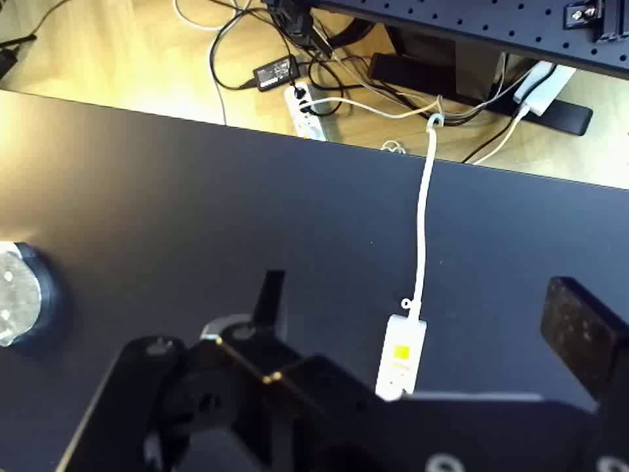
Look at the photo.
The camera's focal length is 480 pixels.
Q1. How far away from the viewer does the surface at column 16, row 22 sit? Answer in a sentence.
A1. In camera coordinates, the surface at column 16, row 22 has a depth of 196.2 cm.

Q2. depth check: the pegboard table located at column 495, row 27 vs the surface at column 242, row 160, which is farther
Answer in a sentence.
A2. In this photo, of the pegboard table located at column 495, row 27 and the surface at column 242, row 160, the more distant one is the surface at column 242, row 160.

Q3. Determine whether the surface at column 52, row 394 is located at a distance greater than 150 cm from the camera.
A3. no

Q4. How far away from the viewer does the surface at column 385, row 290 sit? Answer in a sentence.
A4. The surface at column 385, row 290 is at a depth of 67.7 cm.

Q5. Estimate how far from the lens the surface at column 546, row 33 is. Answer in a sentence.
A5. From where the picture was taken, the surface at column 546, row 33 is about 60.3 cm away.

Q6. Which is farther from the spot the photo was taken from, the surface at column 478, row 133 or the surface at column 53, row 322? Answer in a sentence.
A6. As for the surface at column 478, row 133 and the surface at column 53, row 322, the farther away is the surface at column 478, row 133.

